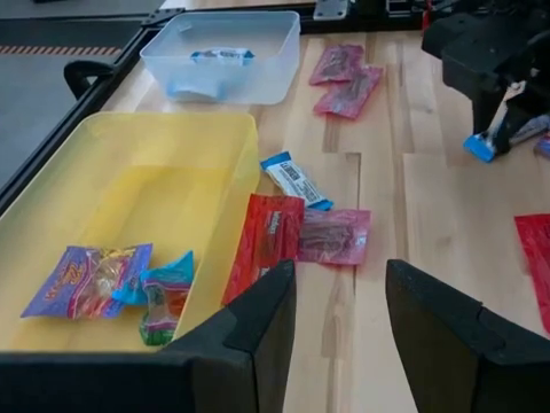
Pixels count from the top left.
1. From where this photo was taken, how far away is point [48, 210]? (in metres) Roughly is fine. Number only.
0.37
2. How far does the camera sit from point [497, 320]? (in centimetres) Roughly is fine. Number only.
7
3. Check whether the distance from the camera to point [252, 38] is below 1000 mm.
yes
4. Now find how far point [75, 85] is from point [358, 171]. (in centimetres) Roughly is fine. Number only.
45
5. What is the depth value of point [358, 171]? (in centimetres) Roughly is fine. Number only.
37
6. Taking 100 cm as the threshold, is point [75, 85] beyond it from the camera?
no
